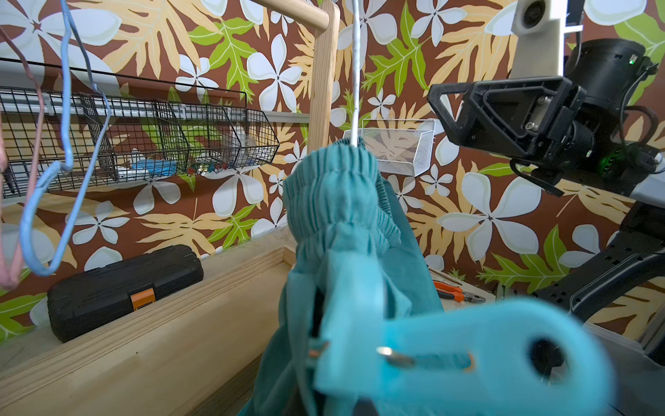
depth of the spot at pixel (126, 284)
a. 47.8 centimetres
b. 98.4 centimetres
a. 47.8 centimetres
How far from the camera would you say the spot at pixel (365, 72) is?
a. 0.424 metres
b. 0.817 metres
b. 0.817 metres
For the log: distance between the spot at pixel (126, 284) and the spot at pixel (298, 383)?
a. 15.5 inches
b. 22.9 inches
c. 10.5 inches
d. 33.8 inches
b. 22.9 inches
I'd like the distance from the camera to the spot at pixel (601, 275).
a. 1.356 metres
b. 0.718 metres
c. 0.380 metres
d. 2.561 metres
c. 0.380 metres
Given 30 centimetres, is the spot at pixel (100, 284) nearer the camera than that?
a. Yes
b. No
b. No
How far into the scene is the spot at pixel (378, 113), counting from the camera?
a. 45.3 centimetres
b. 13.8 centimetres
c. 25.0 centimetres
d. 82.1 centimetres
d. 82.1 centimetres
